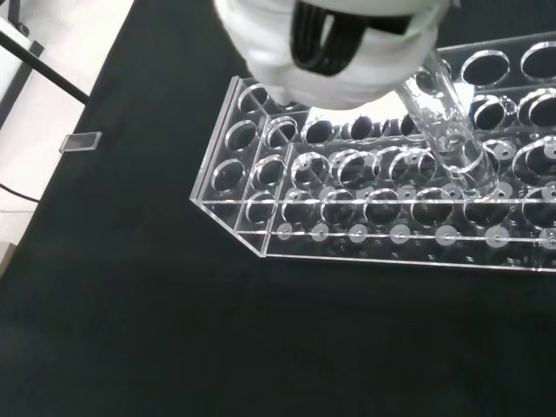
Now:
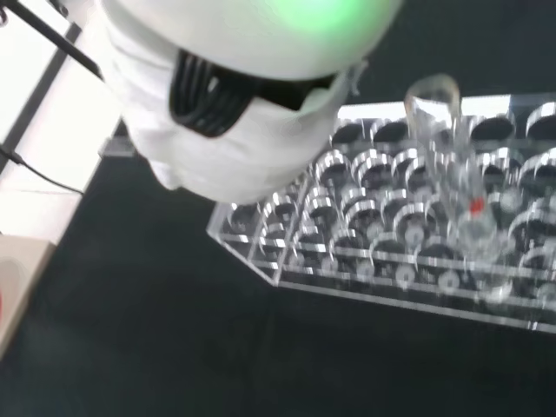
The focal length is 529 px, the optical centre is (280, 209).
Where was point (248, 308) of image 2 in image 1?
[236, 283]
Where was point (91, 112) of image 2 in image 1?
[56, 126]
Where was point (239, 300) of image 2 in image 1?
[226, 275]
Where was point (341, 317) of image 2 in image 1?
[336, 282]
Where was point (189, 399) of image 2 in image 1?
[179, 382]
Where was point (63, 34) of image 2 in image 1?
[27, 48]
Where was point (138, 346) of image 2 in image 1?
[120, 334]
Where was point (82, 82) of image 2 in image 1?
[46, 96]
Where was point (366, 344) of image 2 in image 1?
[364, 306]
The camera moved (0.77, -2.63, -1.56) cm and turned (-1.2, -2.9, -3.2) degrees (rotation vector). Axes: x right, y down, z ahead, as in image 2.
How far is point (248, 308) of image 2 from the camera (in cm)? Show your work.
Match in image 1: (236, 283)
Lens distortion: small
With the camera's turn undone = (236, 283) rotated by (1.2, 2.9, 3.2) degrees = (259, 270)
Disparity in y = 270 - 308 = -38 px
Pixels from centre = 270 - 209 = 61 px
Depth = (focal length · move down - pixels from centre · move ahead) / disparity = (529 · (-2.63) - 61 · (-1.56)) / (-38) = (-1391.27 - (-95.16)) / (-38) = -1296.11 / (-38) = 34.1 cm
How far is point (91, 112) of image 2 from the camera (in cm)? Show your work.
Match in image 1: (56, 126)
Lens distortion: small
With the camera's turn undone = (56, 126) rotated by (1.2, 2.9, 3.2) degrees = (91, 105)
Disparity in y = 105 - 112 = -7 px, too small to triangulate
Estimated depth ≈ 205.6 cm
